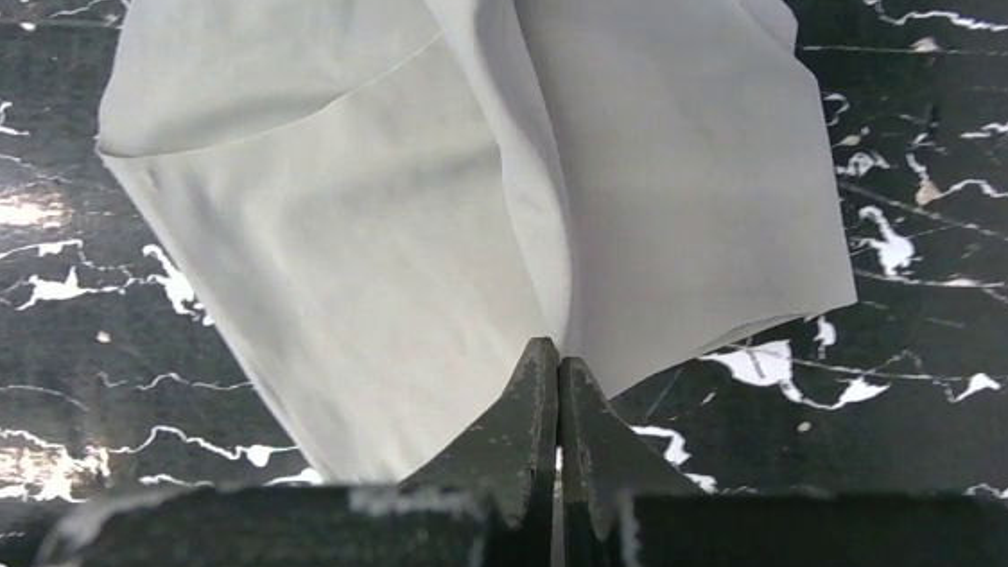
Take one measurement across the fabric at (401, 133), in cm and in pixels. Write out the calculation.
Real span ≈ 19.5 cm
Edges: (136, 204), (793, 29)
Span in the image = sqrt((793 - 136)^2 + (204 - 29)^2) = 680 px
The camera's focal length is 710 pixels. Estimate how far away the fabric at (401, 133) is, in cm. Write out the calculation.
Distance = focal length * real span / span in the image = 710 * 19.5 / 680 = 20.4 cm
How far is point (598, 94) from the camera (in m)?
0.183
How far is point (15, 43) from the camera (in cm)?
20.4
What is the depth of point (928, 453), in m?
0.205
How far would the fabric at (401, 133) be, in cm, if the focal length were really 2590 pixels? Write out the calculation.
Distance = focal length * real span / span in the image = 2590 * 19.5 / 680 = 74.3 cm
